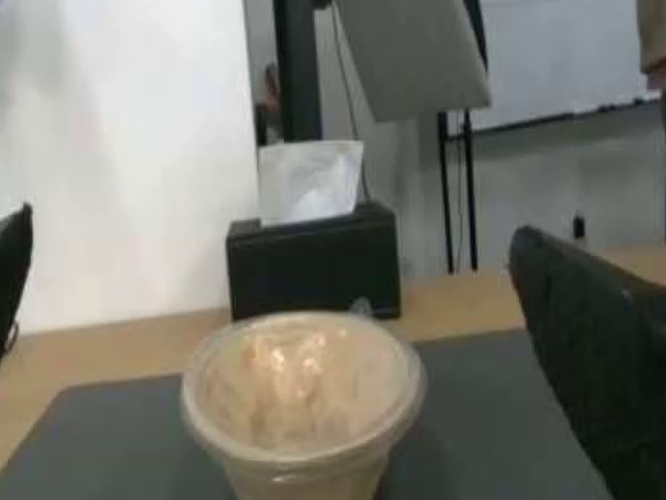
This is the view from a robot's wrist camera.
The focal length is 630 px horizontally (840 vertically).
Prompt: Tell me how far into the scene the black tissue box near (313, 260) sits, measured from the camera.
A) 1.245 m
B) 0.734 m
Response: B

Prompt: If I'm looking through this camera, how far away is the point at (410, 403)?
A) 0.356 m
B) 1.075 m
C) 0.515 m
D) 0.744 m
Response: A

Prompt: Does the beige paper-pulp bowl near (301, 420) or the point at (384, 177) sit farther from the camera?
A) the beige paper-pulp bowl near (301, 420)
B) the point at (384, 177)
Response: B

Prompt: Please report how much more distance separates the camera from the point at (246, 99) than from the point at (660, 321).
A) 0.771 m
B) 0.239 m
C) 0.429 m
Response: A

